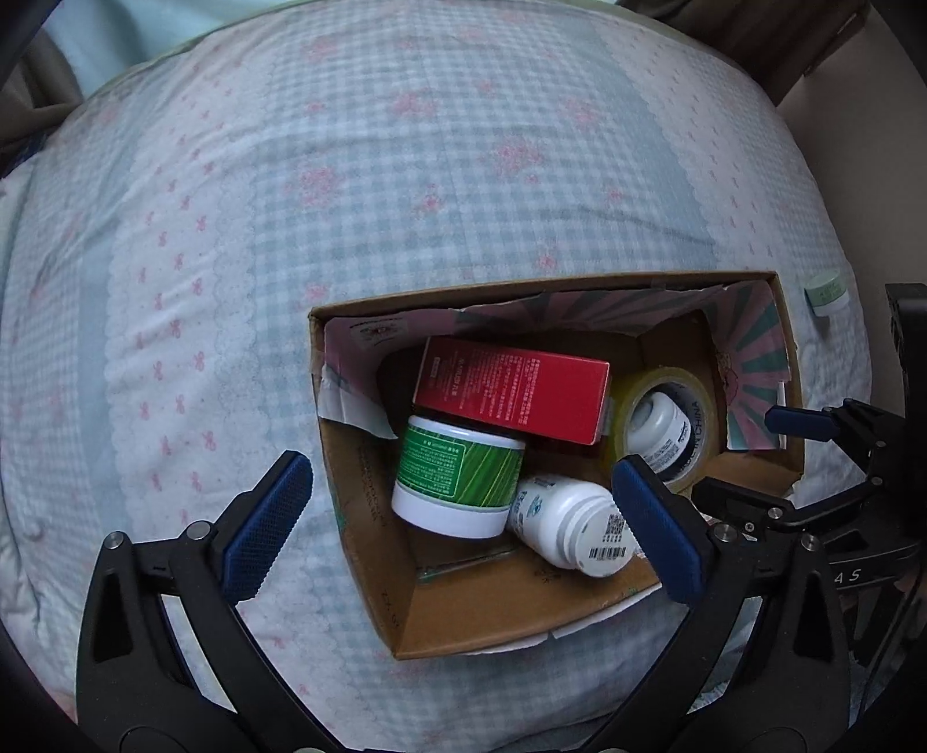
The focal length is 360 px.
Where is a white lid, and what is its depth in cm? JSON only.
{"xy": [449, 430], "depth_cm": 17.3}
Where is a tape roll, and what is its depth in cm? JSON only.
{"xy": [687, 390], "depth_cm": 22.7}
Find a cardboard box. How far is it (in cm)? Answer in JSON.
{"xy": [500, 599], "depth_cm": 16.3}
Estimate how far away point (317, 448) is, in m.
0.223
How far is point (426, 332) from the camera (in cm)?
19.3
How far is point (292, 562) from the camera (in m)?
0.206
